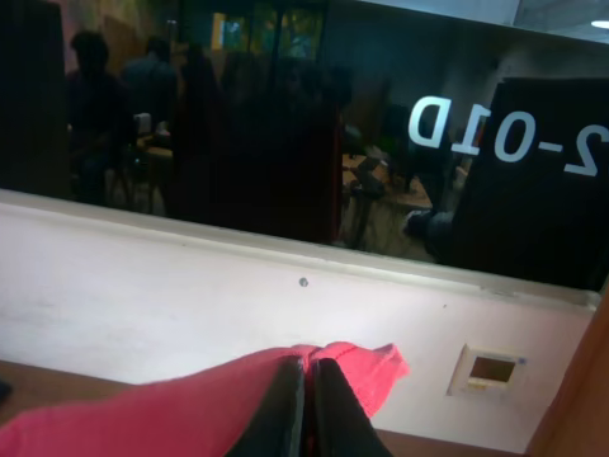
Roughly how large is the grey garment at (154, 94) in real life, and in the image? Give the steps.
Actual size ≈ 10.9 cm
Opposite edges: (143, 58), (162, 120)
Size in pixels = √((162 - 143)² + (120 - 58)²) = 65 px
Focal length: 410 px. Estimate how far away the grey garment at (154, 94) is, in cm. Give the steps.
Distance = focal length × actual size / size in pixels = 410 × 10.9 / 65 = 68.8 cm
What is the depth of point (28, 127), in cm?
77.1
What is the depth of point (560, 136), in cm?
71.6
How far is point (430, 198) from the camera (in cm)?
76.9
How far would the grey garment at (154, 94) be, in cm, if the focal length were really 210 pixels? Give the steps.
Distance = focal length × actual size / size in pixels = 210 × 10.9 / 65 = 35.2 cm
